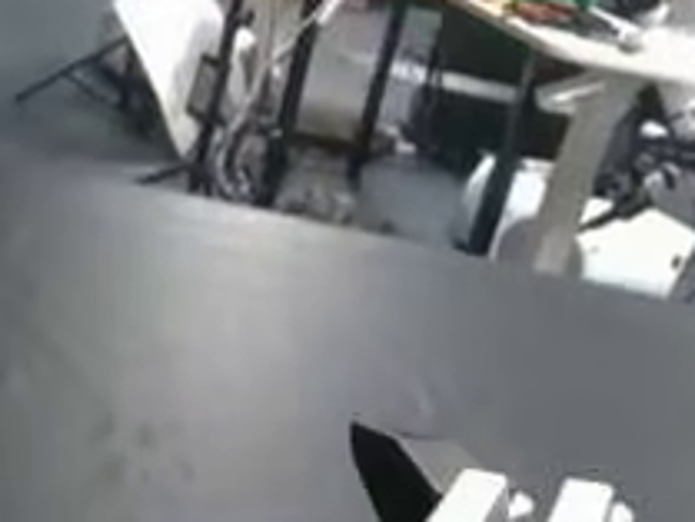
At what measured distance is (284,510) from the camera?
0.382 meters

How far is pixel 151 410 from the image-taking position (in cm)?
41.1

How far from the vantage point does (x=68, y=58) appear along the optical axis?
3.986m

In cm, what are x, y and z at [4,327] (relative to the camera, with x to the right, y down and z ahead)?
(-13.9, 2.8, 43.0)

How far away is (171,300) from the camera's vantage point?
1.629ft

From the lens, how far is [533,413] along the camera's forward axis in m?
0.503

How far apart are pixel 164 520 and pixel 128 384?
0.268 feet

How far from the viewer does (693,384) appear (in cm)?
57.9

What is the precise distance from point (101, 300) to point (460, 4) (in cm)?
141.2

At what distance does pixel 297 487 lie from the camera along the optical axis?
397 mm

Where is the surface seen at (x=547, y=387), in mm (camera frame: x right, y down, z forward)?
(86, 56, 532)

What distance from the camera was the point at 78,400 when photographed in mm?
402

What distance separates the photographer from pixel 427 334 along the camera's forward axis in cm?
54.6

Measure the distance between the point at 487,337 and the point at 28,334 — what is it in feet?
0.763

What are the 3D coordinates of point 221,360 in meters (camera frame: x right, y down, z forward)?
(-0.054, 0.042, 0.462)

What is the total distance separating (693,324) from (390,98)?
3.696m
